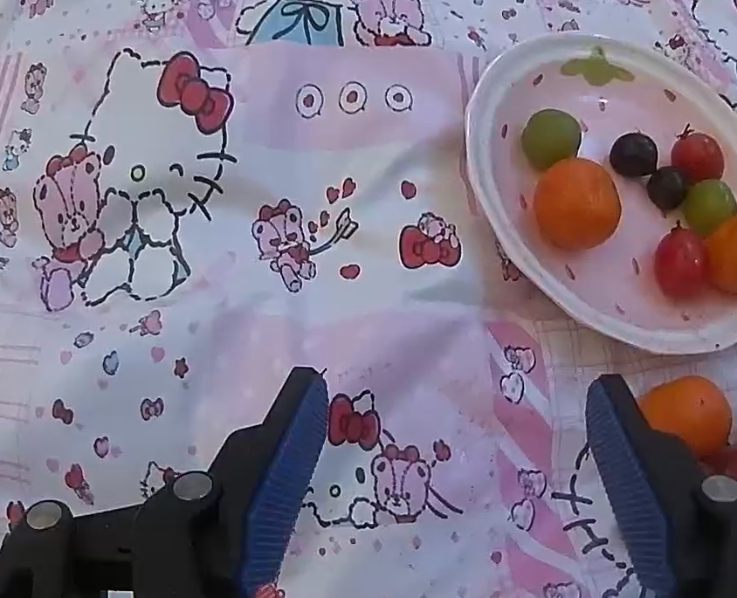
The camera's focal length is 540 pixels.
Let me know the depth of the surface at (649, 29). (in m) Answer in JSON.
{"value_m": 0.298}
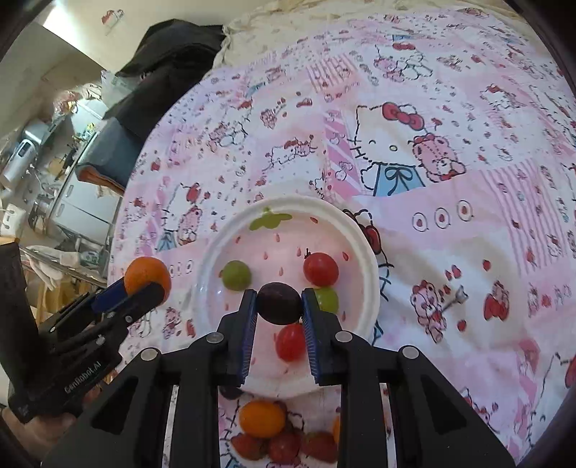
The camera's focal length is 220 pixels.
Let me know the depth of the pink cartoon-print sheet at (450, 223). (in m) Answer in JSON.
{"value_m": 0.142}
